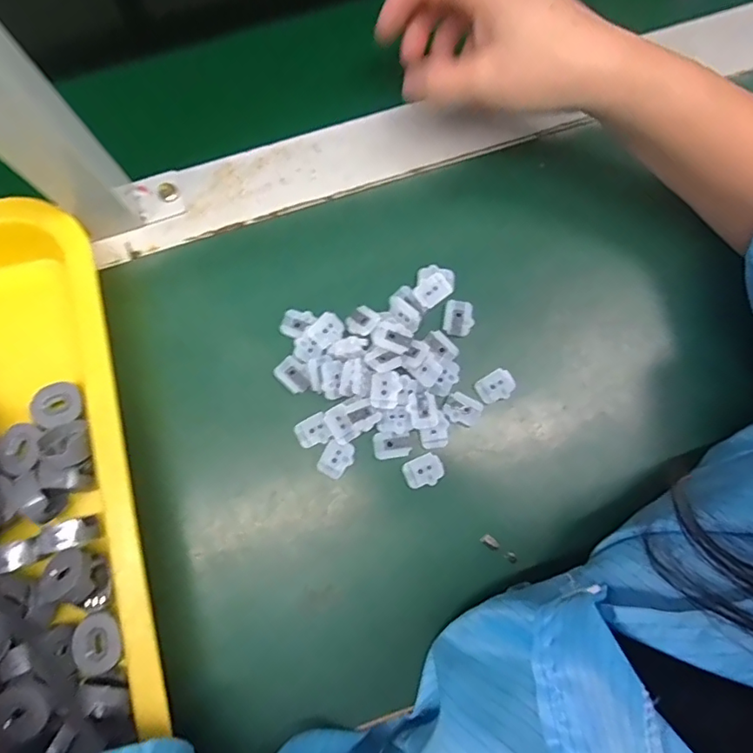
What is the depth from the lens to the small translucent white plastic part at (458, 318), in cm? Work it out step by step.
Edges: (458, 300), (458, 337)
True span parallel to the image plane ≈ 2.2 cm
Span in pixels = 337 − 300 = 37 px
Focal length ≈ 520 px
Depth = focal length × true span ÷ span in pixels = 520 × 2.2 ÷ 37 = 30.9 cm
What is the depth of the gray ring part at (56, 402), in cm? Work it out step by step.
Edges: (29, 406), (83, 406)
True span parallel to the image plane ≈ 3.0 cm
Span in pixels = 83 − 29 = 54 px
Depth = focal length × true span ÷ span in pixels = 520 × 3.0 ÷ 54 = 28.9 cm
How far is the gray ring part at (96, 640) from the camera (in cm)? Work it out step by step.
Edges: (96, 612), (96, 677)
True span parallel to the image plane ≈ 3.4 cm
Span in pixels = 677 − 612 = 65 px
Depth = focal length × true span ÷ span in pixels = 520 × 3.4 ÷ 65 = 27.2 cm
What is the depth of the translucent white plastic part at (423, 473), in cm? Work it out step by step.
Edges: (405, 480), (443, 464)
True span parallel to the image plane ≈ 2.3 cm
Span in pixels = √((443 − 405)² + (480 − 464)²) = 41 px
Depth = focal length × true span ÷ span in pixels = 520 × 2.3 ÷ 41 = 29.2 cm
